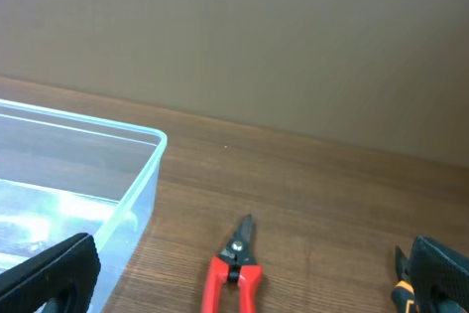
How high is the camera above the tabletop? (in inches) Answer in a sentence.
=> The camera is 10.2 in above the tabletop.
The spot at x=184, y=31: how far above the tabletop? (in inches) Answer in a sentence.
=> The spot at x=184, y=31 is 6.0 in above the tabletop.
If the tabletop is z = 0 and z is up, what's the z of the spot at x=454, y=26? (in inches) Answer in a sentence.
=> The spot at x=454, y=26 is 9.9 in above the tabletop.
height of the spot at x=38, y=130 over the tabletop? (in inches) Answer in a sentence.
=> Measured up from the tabletop, the spot at x=38, y=130 is at 2.9 in.
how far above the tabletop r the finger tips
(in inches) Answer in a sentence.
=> The tool tip's height over the tabletop is 7.4 in.
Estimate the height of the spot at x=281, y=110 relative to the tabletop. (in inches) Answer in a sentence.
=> The spot at x=281, y=110 is 1.6 in above the tabletop.
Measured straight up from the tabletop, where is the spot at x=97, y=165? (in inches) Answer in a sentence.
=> The spot at x=97, y=165 is 1.8 in above the tabletop.
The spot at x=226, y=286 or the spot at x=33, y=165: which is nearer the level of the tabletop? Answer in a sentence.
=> The one that's lower is the spot at x=226, y=286.
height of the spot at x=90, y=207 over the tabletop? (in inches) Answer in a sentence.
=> The spot at x=90, y=207 is 0.0 in above the tabletop.
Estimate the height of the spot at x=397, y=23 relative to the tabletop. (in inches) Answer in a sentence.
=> Relative to the tabletop, the height of the spot at x=397, y=23 is 9.3 in.
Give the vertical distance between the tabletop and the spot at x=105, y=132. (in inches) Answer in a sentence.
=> The spot at x=105, y=132 is 3.4 in above the tabletop.
